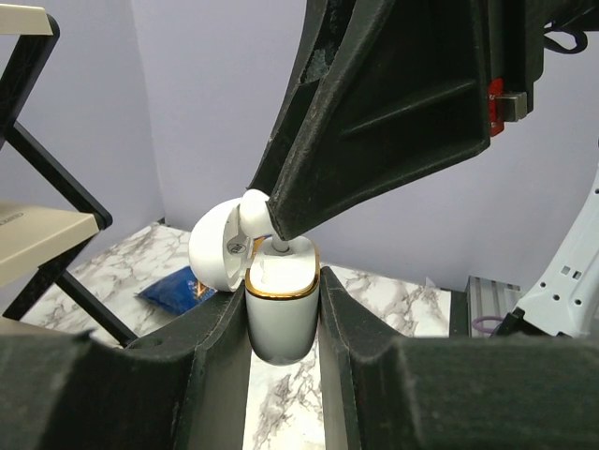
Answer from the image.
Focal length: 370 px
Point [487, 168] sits 627 millimeters from the camera.
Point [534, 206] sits 626 millimeters from the camera.
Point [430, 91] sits 120 millimeters from the camera.
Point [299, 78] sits 129 millimeters from the camera.
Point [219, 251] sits 102 millimeters from the camera.
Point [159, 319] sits 605 millimeters from the camera.
